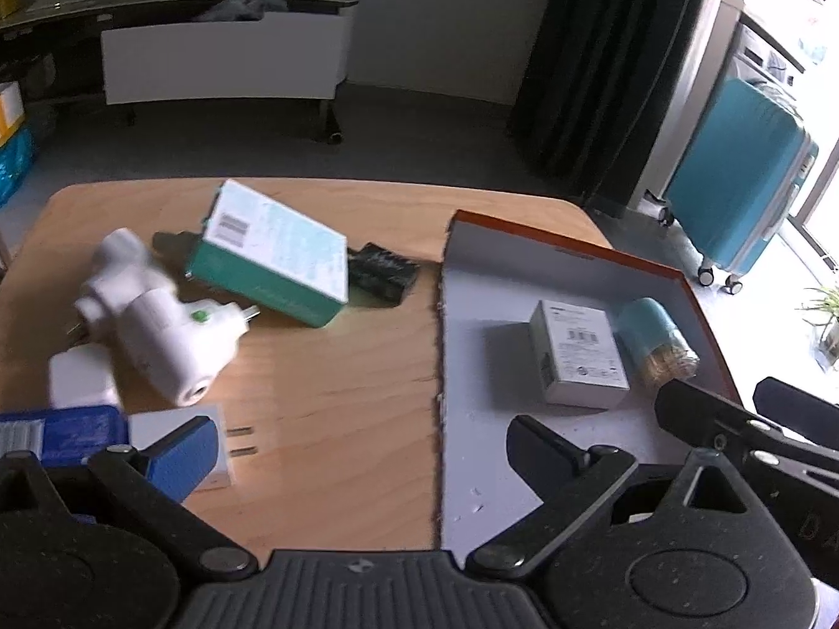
Of the two ends of the x-interval covering the teal-capped jar and the white plug adapter, which, right or left, is set by the white plug adapter? left
If the robot visits the white plug adapter first and then the teal-capped jar, which way does it travel between them, left or right? right
If the white charger were pushed a little toward the left edge of the frame, would it get farther from the centre? yes
